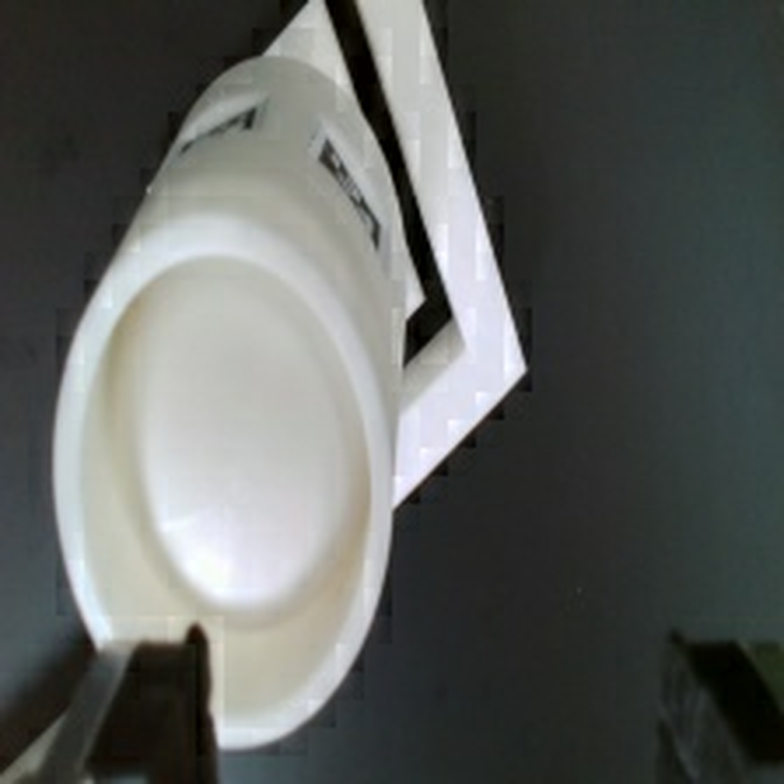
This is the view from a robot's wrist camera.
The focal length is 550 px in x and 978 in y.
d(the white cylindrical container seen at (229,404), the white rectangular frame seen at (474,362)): 14 centimeters
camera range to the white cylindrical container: 11 centimeters
